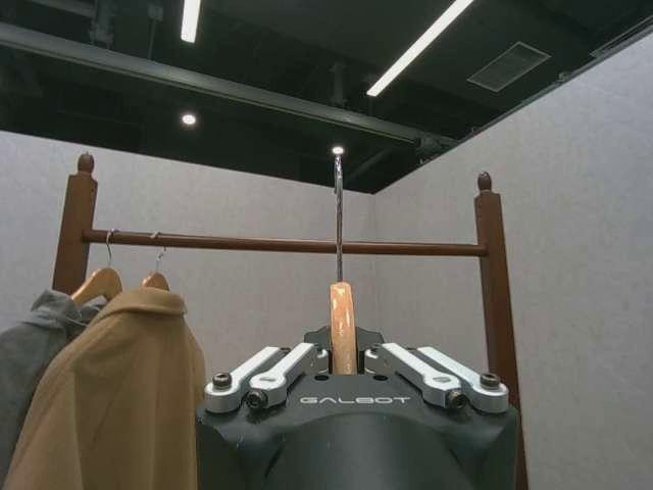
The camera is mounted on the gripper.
[request] How far is the surface at (x=285, y=120) from where the picture was taken? Give it in feet. A rough figure will do.
[reply] 16 feet
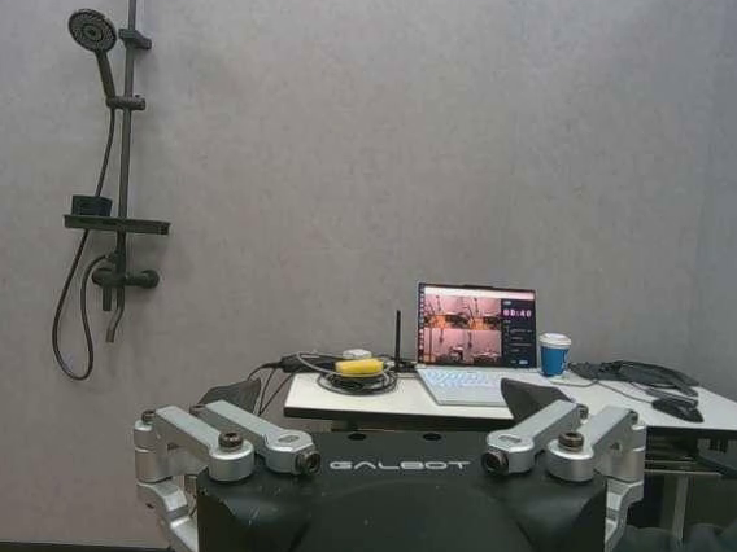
[request] How far is the laptop screen seen at (x=478, y=327) from where the picture was taken? Give it in feet. A rough figure will do.
[reply] 5 feet
